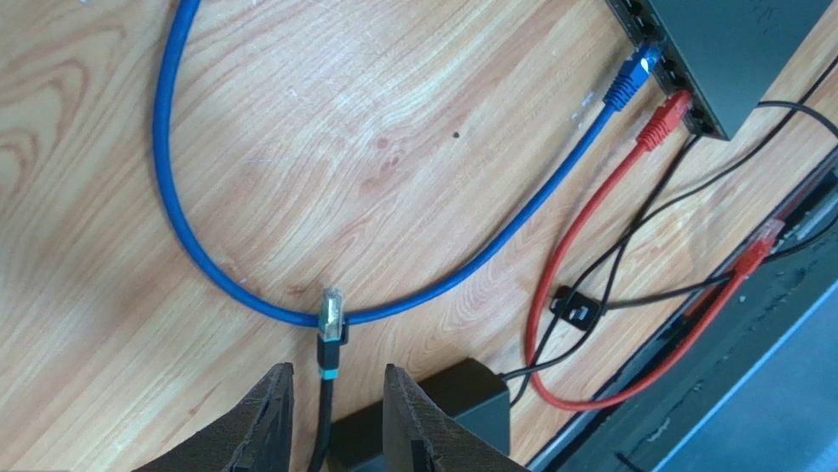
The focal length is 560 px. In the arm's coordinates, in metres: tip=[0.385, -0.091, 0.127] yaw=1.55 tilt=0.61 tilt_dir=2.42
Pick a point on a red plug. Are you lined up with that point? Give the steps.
Red plug: at (668, 116)
Spot straight below the gripper: (235, 259)
Offset right in the image ≈ 0.244 m
Offset up in the image ≈ 0.055 m
Image right, in the arm's axes = (cos(yaw), sin(yaw)) = (cos(1.55), sin(1.55)) = (0.021, 1.000)
Image up, in the arm's axes = (-sin(yaw), cos(yaw)) = (-1.000, 0.021)
Move = offset right × image right + offset up × image up = 0.244 × (0.021, 1.000) + 0.055 × (-1.000, 0.021) = (-0.050, 0.245) m
New position = tip + move = (0.385, -0.091) + (-0.050, 0.245) = (0.335, 0.154) m
Length of the move = √((-0.050)² + 0.245²) = 0.250 m
Lined up (within 0.02 m)? 0.250 ≥ 0.02, so no
